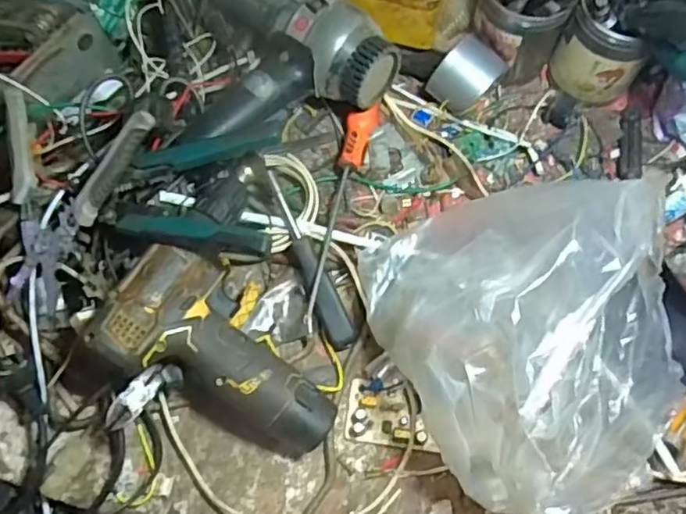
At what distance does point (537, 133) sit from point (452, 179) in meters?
0.103

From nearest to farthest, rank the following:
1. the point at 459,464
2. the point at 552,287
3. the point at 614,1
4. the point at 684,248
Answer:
the point at 552,287 → the point at 459,464 → the point at 614,1 → the point at 684,248

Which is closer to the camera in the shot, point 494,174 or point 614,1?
point 614,1

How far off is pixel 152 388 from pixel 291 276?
149mm

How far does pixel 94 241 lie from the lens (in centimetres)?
51.6

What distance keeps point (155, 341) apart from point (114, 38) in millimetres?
334

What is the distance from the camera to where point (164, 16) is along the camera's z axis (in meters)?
0.590

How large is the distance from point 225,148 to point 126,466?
0.882 feet

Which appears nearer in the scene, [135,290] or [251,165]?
[135,290]

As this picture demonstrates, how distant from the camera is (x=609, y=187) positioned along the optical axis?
41.0cm

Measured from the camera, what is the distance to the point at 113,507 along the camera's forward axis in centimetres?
49.6

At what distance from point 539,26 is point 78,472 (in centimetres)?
54.5

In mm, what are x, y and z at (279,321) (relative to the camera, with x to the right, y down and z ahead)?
(-55, 56, 540)

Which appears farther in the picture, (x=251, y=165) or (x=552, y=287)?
(x=251, y=165)

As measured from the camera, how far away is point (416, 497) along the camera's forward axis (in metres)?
0.498

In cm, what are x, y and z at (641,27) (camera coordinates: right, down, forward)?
(24.6, -18.8, 51.5)

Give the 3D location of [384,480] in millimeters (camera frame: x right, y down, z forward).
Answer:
(33, 179, 501)

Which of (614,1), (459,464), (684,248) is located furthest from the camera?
(684,248)

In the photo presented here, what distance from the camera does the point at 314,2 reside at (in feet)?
1.754

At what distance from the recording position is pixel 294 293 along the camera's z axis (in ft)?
1.792

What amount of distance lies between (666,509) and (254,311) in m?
0.369

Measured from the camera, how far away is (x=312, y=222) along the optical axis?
1.814ft

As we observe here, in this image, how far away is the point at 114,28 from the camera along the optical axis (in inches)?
24.24
